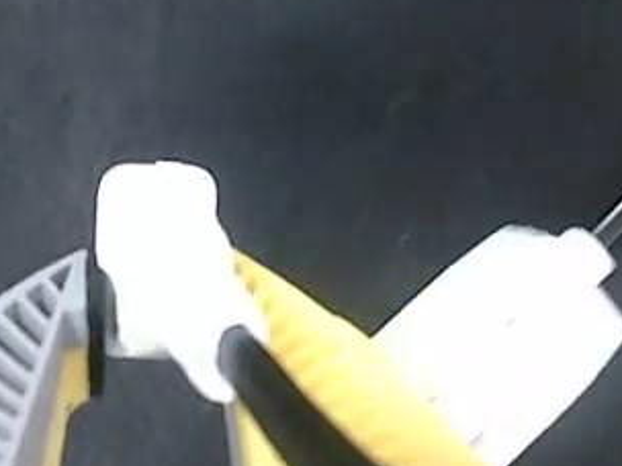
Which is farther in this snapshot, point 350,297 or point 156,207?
point 350,297

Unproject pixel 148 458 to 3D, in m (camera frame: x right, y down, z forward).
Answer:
(-0.033, 0.045, 0.191)

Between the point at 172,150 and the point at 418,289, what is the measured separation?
59mm

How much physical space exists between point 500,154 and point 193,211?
9.4cm

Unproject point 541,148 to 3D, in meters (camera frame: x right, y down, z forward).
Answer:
(0.047, -0.018, 0.204)

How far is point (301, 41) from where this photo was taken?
18.7 cm

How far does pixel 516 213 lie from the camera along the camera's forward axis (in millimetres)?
204

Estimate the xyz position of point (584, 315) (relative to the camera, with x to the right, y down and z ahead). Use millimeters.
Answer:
(51, 15, 190)

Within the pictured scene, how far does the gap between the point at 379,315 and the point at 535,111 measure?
0.054 m

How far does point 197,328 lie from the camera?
0.117 meters

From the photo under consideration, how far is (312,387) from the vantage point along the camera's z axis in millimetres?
108

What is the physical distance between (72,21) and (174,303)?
78 millimetres

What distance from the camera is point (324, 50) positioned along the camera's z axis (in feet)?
0.618

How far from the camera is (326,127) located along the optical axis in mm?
191

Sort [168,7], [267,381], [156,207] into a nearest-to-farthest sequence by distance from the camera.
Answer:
1. [267,381]
2. [156,207]
3. [168,7]

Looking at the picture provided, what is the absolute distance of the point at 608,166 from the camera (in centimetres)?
20.8

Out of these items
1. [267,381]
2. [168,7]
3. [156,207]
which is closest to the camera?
[267,381]

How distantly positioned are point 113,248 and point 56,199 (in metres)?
0.057

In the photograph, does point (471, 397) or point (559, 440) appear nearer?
point (471, 397)

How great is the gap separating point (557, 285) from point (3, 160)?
0.109 meters

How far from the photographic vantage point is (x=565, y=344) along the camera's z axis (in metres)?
0.188

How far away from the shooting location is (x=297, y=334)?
116 millimetres

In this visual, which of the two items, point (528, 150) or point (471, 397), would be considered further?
point (528, 150)
